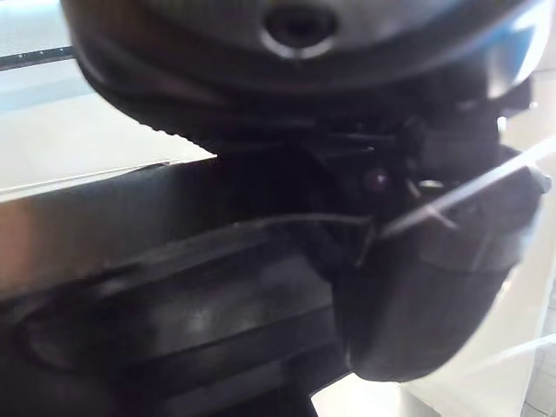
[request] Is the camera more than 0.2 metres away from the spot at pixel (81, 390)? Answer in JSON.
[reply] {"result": false}
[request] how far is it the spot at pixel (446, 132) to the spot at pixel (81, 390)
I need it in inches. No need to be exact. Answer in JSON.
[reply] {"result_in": 5}
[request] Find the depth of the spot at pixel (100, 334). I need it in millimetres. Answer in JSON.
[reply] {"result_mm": 88}
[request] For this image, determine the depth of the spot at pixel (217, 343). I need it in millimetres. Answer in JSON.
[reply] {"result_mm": 99}
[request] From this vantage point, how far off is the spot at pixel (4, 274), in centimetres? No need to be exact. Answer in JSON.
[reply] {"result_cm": 8}
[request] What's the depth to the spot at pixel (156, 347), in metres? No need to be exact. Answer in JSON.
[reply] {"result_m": 0.09}
